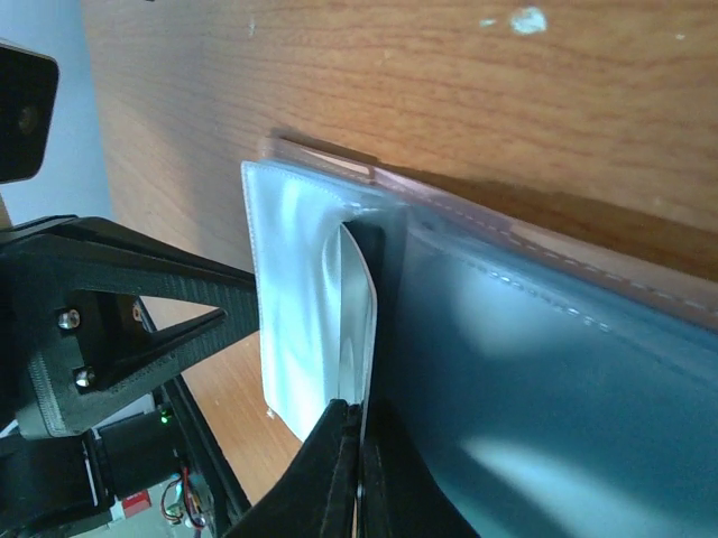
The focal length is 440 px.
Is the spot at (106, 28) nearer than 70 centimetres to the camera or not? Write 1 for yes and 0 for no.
1
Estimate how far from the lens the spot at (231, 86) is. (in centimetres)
16.4 centimetres
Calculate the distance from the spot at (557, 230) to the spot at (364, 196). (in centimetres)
4.6 centimetres
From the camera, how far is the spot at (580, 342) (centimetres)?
6.8 centimetres
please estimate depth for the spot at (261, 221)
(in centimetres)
15.0 centimetres
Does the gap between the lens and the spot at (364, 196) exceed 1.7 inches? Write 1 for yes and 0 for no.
1
